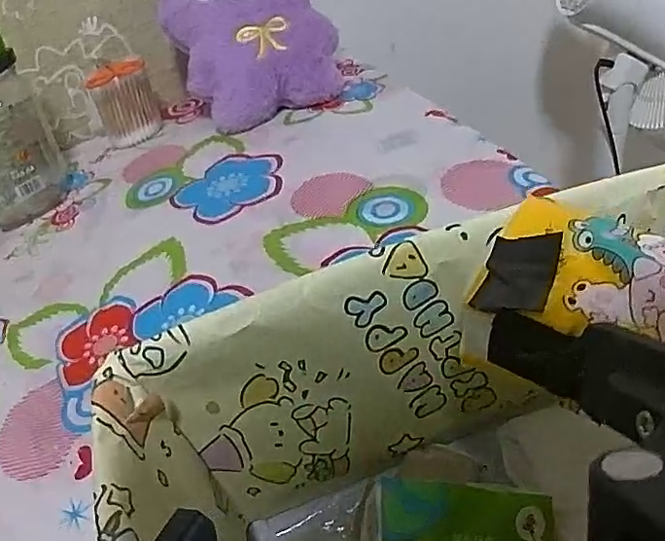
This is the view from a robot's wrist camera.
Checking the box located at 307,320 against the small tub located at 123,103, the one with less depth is the box.
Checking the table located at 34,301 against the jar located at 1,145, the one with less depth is the table.
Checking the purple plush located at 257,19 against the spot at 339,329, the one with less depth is the spot at 339,329.
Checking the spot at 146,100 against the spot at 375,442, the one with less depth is the spot at 375,442.
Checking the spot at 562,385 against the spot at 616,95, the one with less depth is the spot at 562,385.
